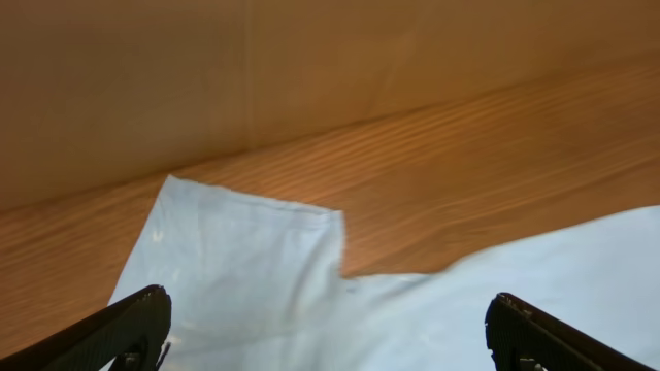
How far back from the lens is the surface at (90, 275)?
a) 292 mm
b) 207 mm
a
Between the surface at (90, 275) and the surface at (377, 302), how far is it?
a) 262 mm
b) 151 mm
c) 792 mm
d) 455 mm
a
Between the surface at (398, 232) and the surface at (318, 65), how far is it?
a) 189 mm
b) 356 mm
a
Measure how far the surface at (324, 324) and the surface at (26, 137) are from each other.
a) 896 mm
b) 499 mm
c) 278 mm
c
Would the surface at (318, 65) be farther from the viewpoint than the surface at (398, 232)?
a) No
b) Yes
a
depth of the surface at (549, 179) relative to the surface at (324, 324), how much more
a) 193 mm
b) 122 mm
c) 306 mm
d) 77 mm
b
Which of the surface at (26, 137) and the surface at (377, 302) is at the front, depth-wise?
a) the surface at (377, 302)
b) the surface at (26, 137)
b
